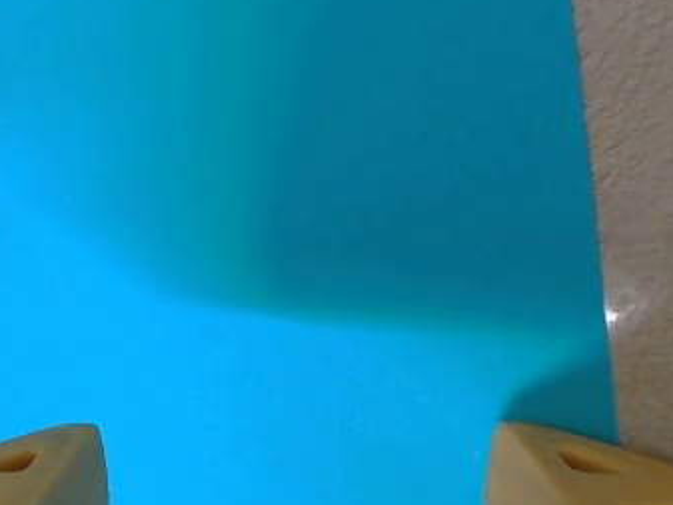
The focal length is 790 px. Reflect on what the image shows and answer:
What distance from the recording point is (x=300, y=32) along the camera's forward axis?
82 mm

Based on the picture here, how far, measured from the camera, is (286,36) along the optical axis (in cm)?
8.3

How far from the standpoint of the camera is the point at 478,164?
8.0 centimetres

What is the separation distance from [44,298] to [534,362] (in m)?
0.082

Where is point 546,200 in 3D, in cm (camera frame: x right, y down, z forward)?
(2.0, -0.5, 7.8)

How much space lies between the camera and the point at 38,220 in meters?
0.121

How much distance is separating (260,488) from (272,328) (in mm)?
32

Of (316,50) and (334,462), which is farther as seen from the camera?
(334,462)

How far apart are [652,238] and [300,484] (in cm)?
6.6

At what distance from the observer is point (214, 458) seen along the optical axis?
0.126 meters

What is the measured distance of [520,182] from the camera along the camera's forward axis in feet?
0.257

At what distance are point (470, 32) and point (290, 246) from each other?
36 mm

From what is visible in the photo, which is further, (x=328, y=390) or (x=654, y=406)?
(x=328, y=390)

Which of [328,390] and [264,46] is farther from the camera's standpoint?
[328,390]

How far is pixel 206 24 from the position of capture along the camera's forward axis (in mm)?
88

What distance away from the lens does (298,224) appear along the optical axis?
9.5 centimetres

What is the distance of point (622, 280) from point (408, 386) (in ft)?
0.101

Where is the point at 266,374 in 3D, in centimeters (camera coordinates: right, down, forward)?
(-1.0, 1.7, 11.1)

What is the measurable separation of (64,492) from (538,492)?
0.047 metres

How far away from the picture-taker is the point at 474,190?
0.081 metres

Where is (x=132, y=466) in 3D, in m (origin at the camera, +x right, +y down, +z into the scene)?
(-0.036, 0.037, 0.140)
